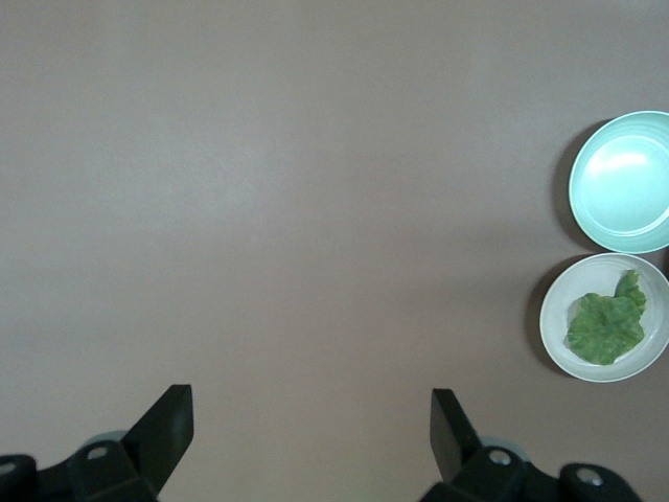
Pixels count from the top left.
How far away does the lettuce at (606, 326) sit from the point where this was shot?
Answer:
60.1 cm
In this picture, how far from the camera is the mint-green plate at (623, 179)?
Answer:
58.0 cm
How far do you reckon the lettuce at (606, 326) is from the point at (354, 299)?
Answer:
37.9 cm
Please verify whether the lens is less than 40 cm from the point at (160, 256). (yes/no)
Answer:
no
